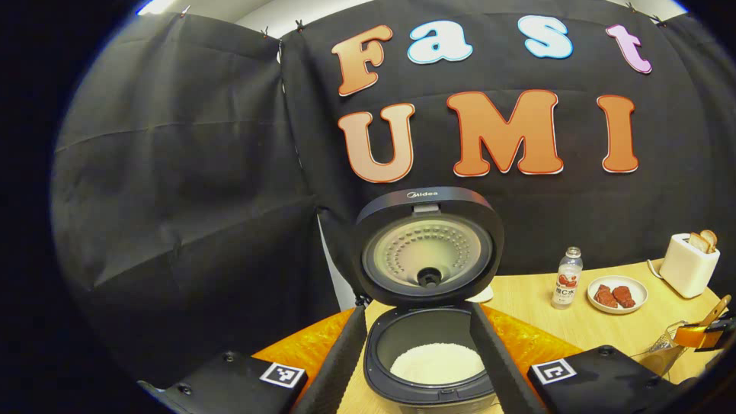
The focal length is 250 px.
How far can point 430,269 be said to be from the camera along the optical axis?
1.269 feet

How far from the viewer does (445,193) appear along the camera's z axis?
0.956ft

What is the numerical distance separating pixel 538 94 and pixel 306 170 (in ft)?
3.25

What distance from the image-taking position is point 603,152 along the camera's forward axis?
460 millimetres

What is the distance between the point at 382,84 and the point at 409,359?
0.95 m

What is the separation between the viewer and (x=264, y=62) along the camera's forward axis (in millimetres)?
902

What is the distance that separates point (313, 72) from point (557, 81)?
1.01m

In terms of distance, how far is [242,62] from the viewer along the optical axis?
0.77 meters

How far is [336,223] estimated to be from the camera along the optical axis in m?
1.14

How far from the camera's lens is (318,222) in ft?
3.78

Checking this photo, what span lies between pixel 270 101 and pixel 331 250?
85.1cm

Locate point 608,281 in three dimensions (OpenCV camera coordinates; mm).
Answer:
(710, 274, 429)

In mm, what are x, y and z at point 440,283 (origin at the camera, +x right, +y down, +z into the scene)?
(120, 152, 389)

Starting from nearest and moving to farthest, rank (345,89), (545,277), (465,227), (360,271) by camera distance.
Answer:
(465,227)
(360,271)
(545,277)
(345,89)

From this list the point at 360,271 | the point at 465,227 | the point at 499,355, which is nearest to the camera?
the point at 499,355

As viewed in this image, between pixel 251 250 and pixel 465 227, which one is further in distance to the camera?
pixel 251 250

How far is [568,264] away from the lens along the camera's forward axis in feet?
1.40

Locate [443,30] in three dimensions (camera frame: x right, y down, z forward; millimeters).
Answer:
(235, -727, 628)

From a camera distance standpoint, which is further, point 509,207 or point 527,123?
point 509,207

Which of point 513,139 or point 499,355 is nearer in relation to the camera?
point 499,355

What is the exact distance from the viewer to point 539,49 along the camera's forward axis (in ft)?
1.56

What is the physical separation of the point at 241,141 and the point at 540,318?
1140mm

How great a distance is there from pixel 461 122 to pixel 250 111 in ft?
2.63
